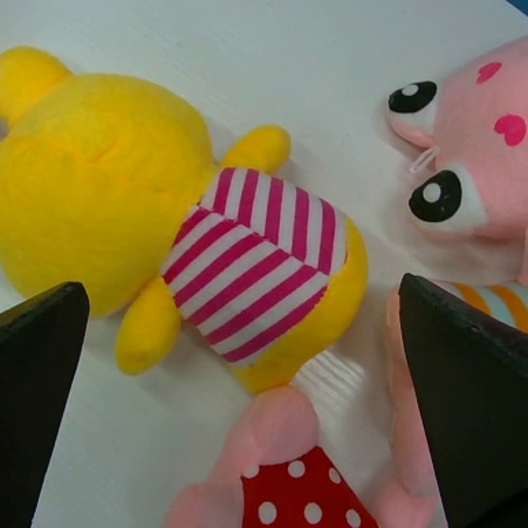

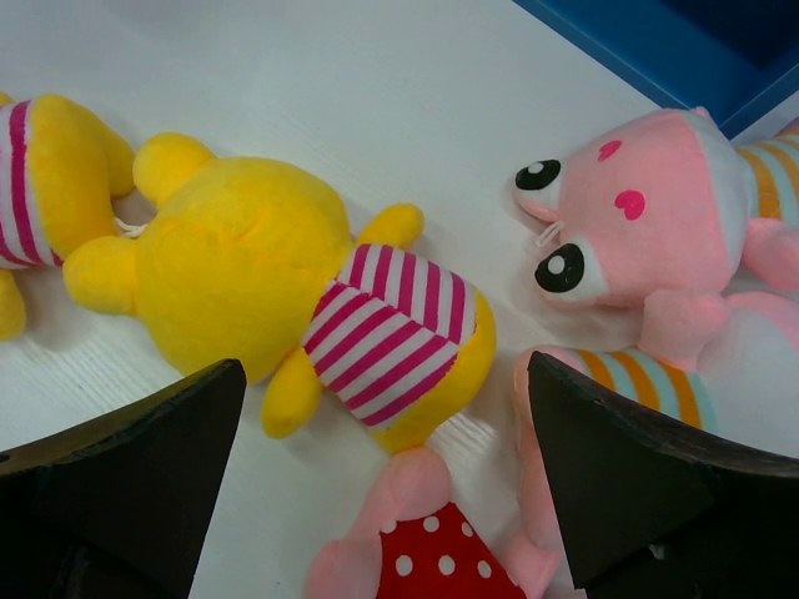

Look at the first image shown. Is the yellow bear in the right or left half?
left
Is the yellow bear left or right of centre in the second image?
left
